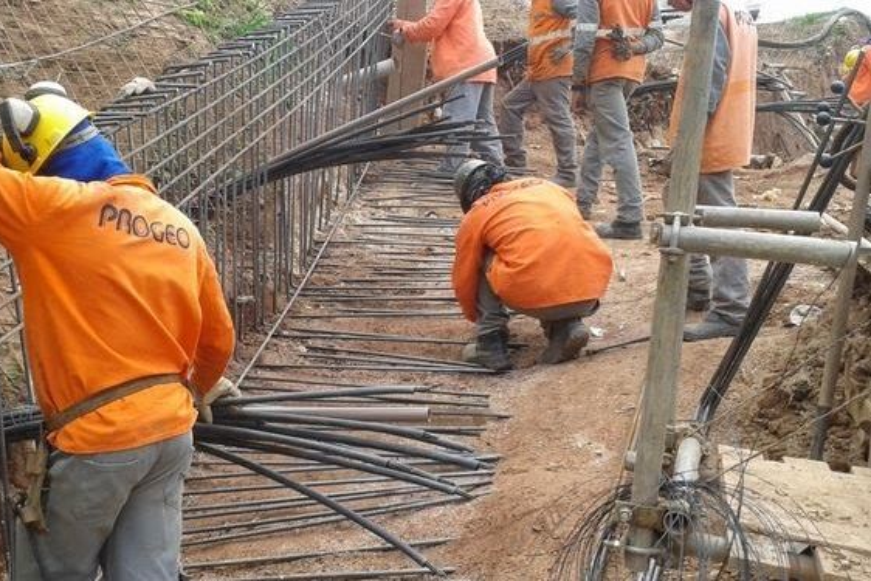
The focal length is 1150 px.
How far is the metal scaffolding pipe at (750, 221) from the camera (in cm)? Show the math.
Endpoints: (695, 215), (822, 223)
Actual size ≈ 33.0 cm
Apparent size = √((822 - 695)² + (223 - 215)²) = 127 px
Distance = focal length · actual size / apparent size = 1150 · 33.0 / 127 = 298.8 cm
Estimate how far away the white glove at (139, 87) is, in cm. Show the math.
Endpoints: (118, 92), (155, 83)
Actual size ≈ 16.9 cm
Apparent size = √((155 - 118)² + (92 - 83)²) = 38 px
Distance = focal length · actual size / apparent size = 1150 · 16.9 / 38 = 511.4 cm
